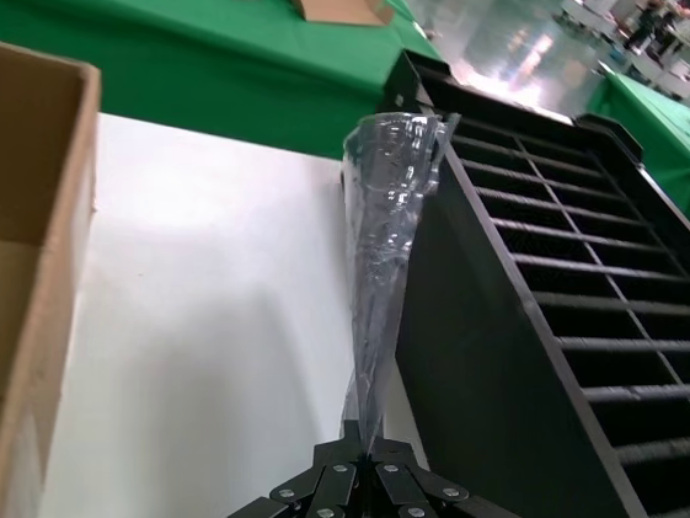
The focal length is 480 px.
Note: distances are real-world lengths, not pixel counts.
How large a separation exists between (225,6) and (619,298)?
0.726 m

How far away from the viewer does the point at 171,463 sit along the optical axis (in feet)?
0.993

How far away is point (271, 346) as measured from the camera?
1.269 feet

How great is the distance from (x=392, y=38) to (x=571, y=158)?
1.893 feet

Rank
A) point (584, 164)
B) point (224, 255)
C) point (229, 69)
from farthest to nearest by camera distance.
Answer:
point (229, 69) > point (584, 164) > point (224, 255)

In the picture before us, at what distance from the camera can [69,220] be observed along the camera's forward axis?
0.690 ft

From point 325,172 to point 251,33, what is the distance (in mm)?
354

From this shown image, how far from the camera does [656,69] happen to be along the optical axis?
5006 mm

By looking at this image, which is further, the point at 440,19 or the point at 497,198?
the point at 440,19

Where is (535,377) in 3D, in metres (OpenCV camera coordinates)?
(0.115, 0.071, 0.289)

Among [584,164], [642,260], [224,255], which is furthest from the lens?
[584,164]

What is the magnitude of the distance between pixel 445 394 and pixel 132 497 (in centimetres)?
22.2

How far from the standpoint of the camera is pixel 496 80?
10.987 feet

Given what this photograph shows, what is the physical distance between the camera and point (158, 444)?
306 mm

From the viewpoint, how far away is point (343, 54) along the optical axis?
2.823ft

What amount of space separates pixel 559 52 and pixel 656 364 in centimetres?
508.7

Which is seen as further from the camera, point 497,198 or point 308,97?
point 308,97

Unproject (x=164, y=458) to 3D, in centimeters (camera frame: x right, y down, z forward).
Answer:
(-11.4, 12.6, 30.3)

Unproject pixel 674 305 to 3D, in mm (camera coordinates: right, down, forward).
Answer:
(302, 43, 439)

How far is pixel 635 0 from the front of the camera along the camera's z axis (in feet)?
17.360

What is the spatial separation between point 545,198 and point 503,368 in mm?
242

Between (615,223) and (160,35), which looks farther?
(160,35)

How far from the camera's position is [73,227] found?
22.8 cm
